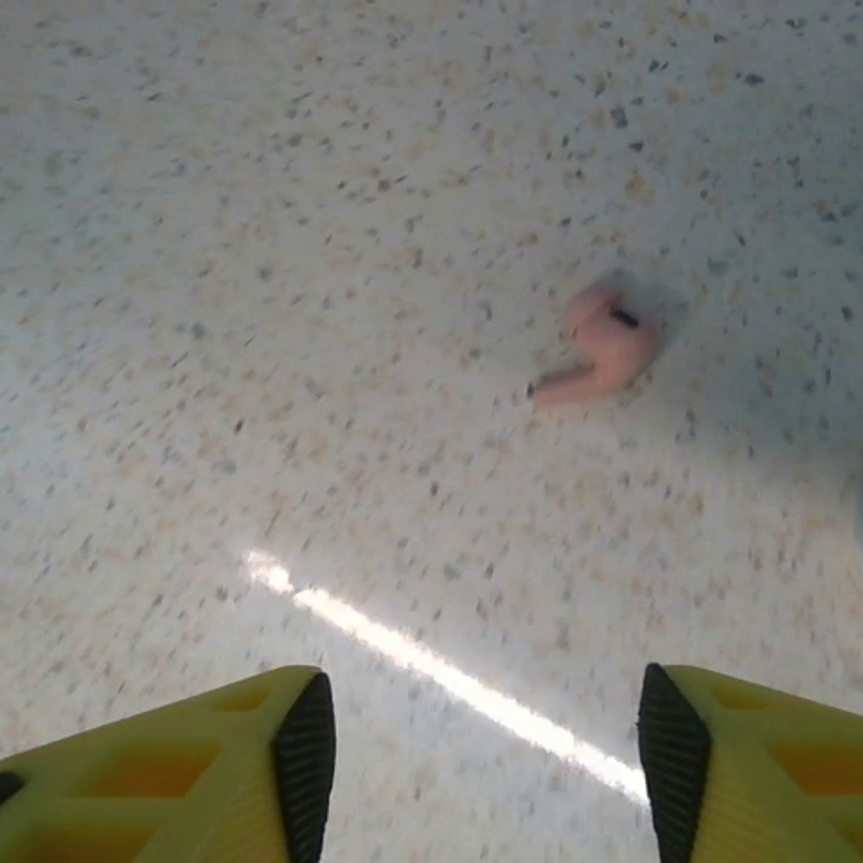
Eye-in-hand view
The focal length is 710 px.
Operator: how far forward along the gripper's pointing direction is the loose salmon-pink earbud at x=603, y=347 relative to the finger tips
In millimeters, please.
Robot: 74mm
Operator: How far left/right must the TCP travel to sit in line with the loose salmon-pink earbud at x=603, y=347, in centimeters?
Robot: 2.5cm to the right
